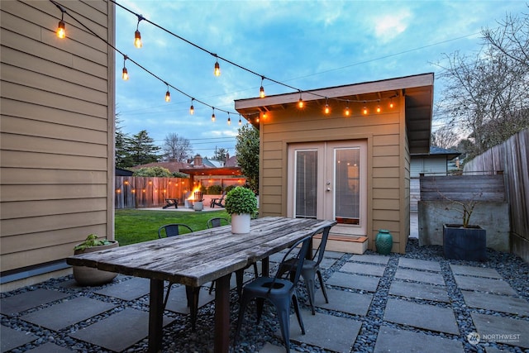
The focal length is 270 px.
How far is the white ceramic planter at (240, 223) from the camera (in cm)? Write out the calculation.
Endpoints: (240, 213), (240, 234)
Real size ≈ 18.1 cm
Apparent size = 234 − 213 = 21 px
Distance = focal length × real size / apparent size = 270 × 18.1 / 21 = 232.7 cm
